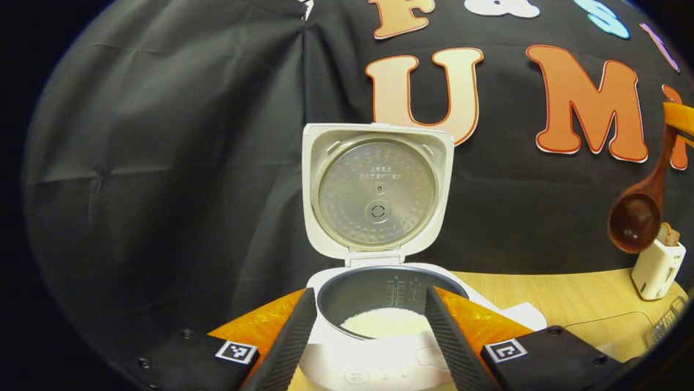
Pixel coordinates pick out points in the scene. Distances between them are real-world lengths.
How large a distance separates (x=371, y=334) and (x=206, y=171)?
0.580 m

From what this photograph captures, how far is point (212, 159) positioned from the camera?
0.561 meters

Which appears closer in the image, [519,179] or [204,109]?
[519,179]

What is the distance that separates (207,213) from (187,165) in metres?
0.155

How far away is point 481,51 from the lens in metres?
0.378

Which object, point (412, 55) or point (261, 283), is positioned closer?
point (412, 55)

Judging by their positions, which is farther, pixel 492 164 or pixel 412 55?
pixel 412 55

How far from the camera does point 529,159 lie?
391 mm

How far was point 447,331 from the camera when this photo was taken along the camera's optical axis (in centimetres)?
9.0

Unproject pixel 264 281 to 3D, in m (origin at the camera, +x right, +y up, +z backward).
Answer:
(-0.260, -0.303, -0.652)

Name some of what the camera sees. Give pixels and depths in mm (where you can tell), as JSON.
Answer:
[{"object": "rice cooker", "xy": [377, 362], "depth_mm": 107}, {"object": "wooden spoon", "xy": [638, 213]}, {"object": "lid", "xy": [377, 191], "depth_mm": 353}, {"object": "chopstick holder", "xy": [657, 266]}]

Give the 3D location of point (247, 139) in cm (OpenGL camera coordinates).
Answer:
(-30.4, 18.7, -64.3)

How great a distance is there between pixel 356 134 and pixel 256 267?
554 mm

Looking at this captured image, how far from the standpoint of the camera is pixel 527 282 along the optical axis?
0.441 meters

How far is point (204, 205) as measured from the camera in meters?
0.550

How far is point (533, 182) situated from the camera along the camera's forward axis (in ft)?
1.312

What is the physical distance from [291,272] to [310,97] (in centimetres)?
68.3

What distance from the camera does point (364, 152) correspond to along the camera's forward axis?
33.2cm
